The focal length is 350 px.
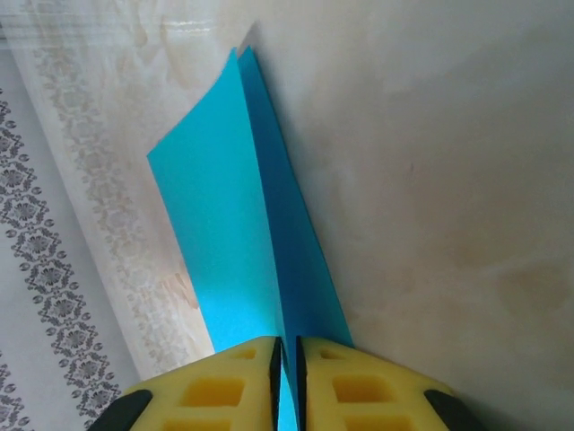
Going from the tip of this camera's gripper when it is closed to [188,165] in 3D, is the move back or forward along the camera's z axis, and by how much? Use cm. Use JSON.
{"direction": "forward", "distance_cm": 3.1}

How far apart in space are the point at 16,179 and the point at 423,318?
718 millimetres

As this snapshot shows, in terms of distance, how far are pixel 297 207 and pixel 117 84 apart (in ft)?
0.44

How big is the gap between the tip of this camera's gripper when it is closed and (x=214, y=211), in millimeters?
51

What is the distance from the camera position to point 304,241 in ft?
0.27

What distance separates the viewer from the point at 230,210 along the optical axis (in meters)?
0.11

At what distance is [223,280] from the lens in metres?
0.13

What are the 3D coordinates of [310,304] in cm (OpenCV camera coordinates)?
(0.6, 2.1, 8.7)

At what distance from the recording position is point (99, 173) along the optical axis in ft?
0.93

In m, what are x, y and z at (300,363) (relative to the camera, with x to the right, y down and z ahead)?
(0.003, 0.033, 0.081)

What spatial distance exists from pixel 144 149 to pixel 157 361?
289 mm

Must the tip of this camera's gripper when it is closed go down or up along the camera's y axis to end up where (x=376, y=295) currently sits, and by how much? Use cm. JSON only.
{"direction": "up", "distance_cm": 2.0}

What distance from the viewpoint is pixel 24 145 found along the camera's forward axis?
1.962 ft

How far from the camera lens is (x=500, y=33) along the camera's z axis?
0.133ft

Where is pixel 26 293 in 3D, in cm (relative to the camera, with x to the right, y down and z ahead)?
(-43.6, 12.3, 58.4)

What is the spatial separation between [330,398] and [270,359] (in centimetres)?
1.8

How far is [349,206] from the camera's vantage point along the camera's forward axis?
0.229ft

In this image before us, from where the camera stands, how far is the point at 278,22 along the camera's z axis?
6.9 centimetres

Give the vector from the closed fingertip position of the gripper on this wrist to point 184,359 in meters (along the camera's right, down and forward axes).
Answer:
(-0.074, 0.065, 0.157)

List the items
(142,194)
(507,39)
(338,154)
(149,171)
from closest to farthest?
(507,39)
(338,154)
(149,171)
(142,194)

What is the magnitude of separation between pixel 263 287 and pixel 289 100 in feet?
0.19

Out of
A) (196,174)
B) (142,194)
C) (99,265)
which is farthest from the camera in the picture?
(99,265)

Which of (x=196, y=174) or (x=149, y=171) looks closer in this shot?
(x=196, y=174)

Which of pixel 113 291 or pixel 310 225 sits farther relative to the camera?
pixel 113 291

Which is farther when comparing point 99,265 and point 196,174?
point 99,265

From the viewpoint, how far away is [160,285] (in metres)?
0.24

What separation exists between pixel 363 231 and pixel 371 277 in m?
0.01
